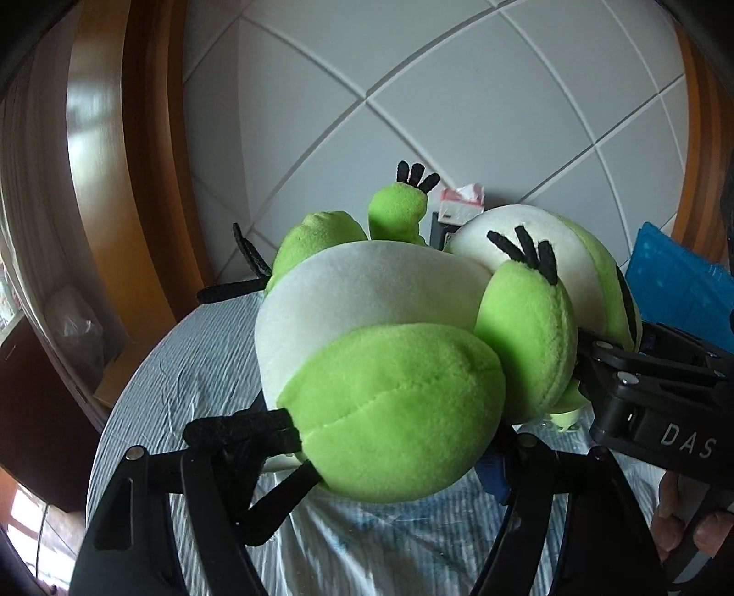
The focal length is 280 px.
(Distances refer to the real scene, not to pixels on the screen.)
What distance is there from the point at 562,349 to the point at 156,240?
2.627ft

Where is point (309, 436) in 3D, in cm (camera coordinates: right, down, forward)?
(-1.5, 3.4, 6.9)

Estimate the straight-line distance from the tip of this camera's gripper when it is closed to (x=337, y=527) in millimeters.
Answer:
258

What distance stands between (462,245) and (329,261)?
70 millimetres

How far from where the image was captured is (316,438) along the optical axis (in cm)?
6.8

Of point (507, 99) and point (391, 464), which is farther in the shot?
point (507, 99)

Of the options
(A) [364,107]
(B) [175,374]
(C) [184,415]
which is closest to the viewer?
(C) [184,415]

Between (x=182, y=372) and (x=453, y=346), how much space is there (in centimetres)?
53.8

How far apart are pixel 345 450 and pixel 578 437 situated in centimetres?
46.9

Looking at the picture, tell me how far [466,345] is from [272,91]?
2.215ft

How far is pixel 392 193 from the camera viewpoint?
0.463 ft

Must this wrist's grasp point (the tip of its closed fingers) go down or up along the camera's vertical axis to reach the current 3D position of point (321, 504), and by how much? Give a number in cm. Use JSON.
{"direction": "down", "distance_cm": 20.3}

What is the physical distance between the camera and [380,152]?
1.813 feet

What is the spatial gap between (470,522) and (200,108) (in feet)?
3.118

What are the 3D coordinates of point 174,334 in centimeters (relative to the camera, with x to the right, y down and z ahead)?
(-43.2, 5.5, 52.8)

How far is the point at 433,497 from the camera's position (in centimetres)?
28.9

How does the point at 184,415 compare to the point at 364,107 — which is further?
the point at 364,107

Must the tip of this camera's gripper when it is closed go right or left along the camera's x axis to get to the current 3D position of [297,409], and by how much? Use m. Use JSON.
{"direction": "left", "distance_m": 0.019}

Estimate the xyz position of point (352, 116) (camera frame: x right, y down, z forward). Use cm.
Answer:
(-3.0, -41.8, 50.5)

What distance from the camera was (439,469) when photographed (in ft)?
0.211

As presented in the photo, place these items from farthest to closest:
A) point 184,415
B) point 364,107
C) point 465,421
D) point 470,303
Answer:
1. point 364,107
2. point 184,415
3. point 470,303
4. point 465,421

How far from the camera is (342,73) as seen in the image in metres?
0.442

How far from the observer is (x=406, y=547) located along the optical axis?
0.781 feet

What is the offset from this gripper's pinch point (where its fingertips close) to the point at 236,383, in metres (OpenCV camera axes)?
(-0.220, 0.091, 0.304)

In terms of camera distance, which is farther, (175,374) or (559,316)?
(175,374)

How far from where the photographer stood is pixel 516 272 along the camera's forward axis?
0.235 ft

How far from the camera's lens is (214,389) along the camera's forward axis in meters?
0.422
